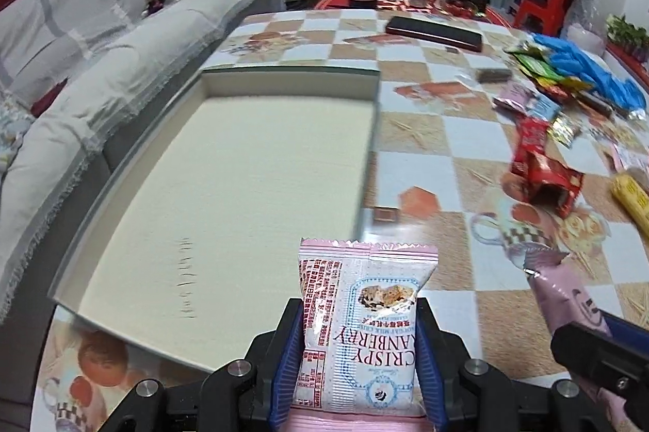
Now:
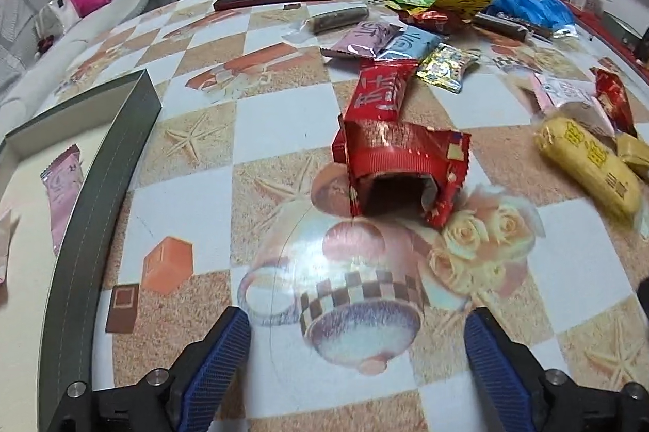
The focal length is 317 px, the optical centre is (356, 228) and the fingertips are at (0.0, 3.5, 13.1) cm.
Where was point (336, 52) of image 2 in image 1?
[501, 102]
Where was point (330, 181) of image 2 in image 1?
[509, 181]
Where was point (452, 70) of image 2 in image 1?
[567, 133]
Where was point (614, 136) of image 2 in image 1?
out of view
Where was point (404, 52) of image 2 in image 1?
[542, 114]
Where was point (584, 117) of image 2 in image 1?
[639, 178]
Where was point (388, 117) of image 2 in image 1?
[542, 155]
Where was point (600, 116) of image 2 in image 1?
out of view
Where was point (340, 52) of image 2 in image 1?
[503, 104]
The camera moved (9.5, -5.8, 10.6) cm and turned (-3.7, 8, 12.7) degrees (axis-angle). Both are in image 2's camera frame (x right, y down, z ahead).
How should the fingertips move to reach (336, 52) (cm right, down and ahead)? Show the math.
In image 1: (501, 102)
Lens distortion: too large to triangulate
Depth by eye ≈ 20.1 cm
Right of the camera ≈ -1.4 cm
Down from the camera ≈ -12.6 cm
Offset = (right, down, depth) − fingertips = (-1.4, -12.6, 20.1) − (0.0, 3.5, 13.1) = (-1.4, -16.1, 7.0) cm
Is that point where the fingertips would close? no
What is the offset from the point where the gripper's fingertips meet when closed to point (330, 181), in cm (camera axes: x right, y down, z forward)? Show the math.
In image 1: (509, 181)
Lens distortion: too large to triangulate
Depth by eye ≈ 15.3 cm
Right of the camera = (x − centre x) × depth ÷ focal length = (330 − 356) × 15.3 ÷ 317 = -1.3 cm
Down from the camera = (y − centre y) × depth ÷ focal length = (181 − 228) × 15.3 ÷ 317 = -2.3 cm
Offset = (right, down, depth) − fingertips = (-1.3, -2.3, 15.3) − (0.0, 3.5, 13.1) = (-1.3, -5.8, 2.2) cm
Is that point where the fingertips would close? no
